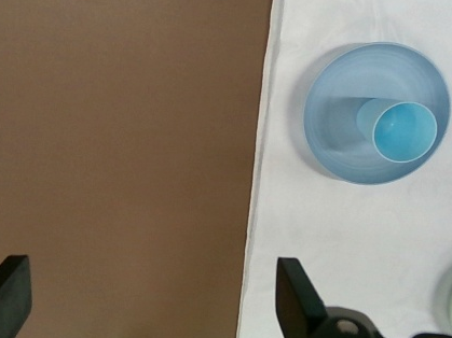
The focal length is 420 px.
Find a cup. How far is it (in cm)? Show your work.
Pixel: (403, 131)
Opposite edges: (392, 160), (399, 102)
Size in pixels = sqrt((399 - 392)**2 + (160 - 102)**2) = 58 px
Physical size ~ 7.9 cm
Distance = focal length * physical size / size in pixels = 420 * 7.9 / 58 = 57.2 cm
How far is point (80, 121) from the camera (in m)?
0.617
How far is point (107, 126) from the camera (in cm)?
61.7
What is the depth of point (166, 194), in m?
0.634
